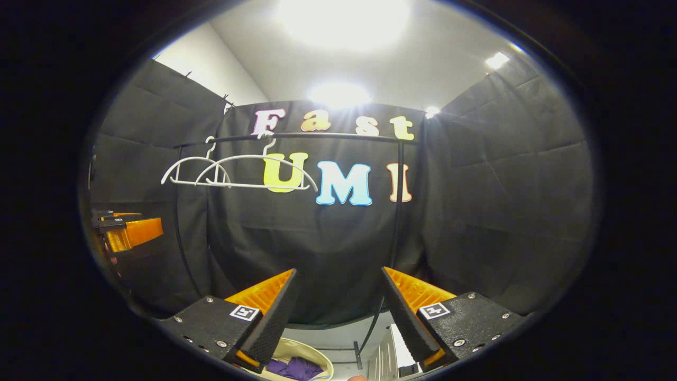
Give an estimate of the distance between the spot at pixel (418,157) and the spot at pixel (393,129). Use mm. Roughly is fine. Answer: 314
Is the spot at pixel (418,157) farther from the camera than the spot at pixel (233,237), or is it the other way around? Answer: spot at pixel (418,157)
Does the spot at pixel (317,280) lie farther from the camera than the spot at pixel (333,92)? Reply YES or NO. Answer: NO
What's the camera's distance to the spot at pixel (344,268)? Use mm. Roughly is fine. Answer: 903
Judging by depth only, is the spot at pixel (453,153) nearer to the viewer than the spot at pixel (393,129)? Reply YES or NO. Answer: YES
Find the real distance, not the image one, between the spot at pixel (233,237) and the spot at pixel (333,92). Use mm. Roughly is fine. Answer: 2875
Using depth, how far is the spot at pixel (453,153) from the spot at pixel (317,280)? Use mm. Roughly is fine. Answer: 1162
